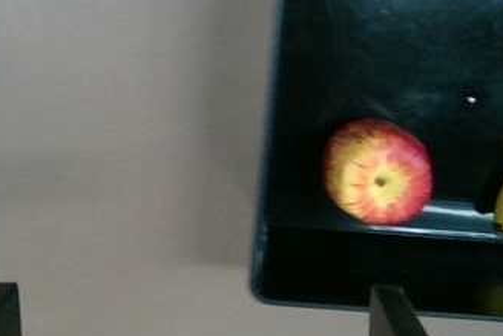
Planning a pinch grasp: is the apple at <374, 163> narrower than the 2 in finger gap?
No.
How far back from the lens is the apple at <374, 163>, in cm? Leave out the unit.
39.1
